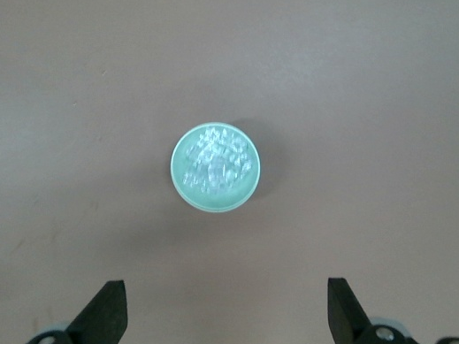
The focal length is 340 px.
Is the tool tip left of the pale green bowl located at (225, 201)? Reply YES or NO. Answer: NO
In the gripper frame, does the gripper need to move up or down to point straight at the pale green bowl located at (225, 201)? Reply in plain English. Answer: Move down.
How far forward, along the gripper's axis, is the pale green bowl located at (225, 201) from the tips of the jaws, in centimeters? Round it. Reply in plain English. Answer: Something like 37 cm.
